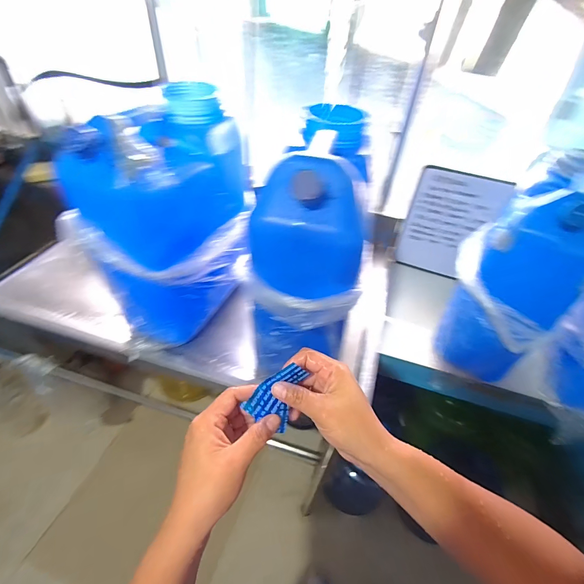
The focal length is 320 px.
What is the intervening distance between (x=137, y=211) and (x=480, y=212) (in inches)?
32.39

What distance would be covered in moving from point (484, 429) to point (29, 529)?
5.674 feet

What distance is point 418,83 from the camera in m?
0.741

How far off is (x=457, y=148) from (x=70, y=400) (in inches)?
63.87

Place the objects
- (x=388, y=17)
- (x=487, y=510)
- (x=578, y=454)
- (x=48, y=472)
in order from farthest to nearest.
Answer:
(x=48, y=472) → (x=578, y=454) → (x=388, y=17) → (x=487, y=510)

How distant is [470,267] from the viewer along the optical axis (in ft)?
1.984

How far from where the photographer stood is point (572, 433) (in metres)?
0.645

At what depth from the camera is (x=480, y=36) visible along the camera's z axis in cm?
128.0

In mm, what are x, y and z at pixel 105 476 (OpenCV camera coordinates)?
(-693, 689, 1233)

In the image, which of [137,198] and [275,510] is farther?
[275,510]

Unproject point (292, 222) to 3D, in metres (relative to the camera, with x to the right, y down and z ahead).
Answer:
(0.001, -0.087, 0.403)

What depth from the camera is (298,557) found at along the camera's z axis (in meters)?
1.154

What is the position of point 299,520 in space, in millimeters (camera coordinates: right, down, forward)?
(33, 849, 1197)

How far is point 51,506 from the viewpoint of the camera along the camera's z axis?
50.72 inches

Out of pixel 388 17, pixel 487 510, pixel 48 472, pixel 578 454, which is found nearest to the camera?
pixel 487 510

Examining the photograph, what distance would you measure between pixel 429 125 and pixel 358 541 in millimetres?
1395

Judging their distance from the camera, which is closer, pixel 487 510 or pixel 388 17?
pixel 487 510

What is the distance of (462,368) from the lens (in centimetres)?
70.2

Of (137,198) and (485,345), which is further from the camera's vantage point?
(485,345)

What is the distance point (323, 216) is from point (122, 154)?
287 millimetres

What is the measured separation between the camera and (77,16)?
1.181 m

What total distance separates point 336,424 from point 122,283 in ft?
1.500

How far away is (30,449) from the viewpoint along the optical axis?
1.293 m
